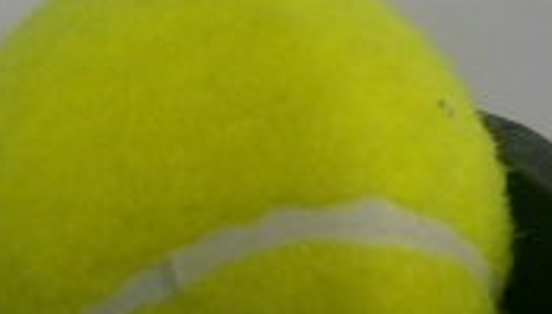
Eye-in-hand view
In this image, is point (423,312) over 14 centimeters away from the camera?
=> No
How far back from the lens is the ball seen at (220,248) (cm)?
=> Approximately 6.2 centimeters
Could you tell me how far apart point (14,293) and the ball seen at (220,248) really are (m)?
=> Approximately 0.021 meters
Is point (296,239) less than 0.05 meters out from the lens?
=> No
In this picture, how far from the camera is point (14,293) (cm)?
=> Approximately 6.3 centimeters
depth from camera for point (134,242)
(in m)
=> Approximately 0.062 meters
